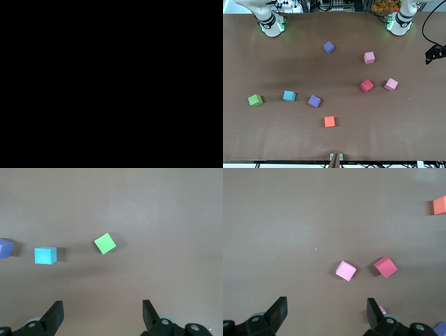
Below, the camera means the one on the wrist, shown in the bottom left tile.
Between the light blue block @ column 45, row 255 and the green block @ column 104, row 243, the closer to the fingers is the green block.
